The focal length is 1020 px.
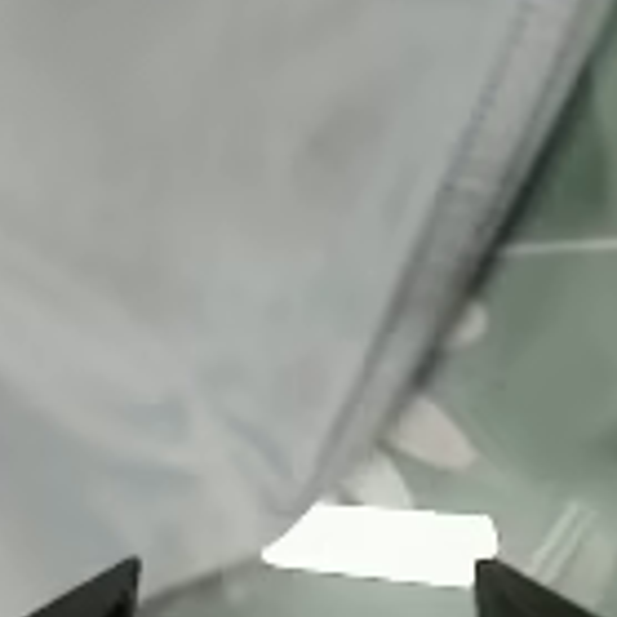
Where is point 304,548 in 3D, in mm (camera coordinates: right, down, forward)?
(-1, 54, 225)

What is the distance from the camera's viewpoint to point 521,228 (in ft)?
0.54

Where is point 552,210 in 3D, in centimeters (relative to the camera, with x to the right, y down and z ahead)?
(3.8, -1.5, 16.1)

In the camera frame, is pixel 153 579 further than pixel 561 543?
Yes

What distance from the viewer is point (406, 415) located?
0.19 metres

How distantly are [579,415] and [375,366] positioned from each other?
0.130ft

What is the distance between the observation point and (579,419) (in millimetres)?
172

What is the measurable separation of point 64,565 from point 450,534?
5.23 inches

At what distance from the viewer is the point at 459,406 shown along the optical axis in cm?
18.5

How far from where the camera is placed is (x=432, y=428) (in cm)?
19.1

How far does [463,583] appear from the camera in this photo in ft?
0.66

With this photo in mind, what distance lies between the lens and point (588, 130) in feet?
0.50

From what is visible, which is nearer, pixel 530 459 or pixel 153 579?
pixel 530 459

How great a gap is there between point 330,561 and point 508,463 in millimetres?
56

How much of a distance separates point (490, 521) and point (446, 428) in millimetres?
21

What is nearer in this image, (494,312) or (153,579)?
(494,312)

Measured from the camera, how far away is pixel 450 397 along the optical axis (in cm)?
18.6

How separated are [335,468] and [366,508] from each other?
0.035 feet

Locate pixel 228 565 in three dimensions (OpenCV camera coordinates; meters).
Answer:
(-0.019, 0.062, 0.242)

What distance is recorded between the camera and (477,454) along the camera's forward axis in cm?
18.7
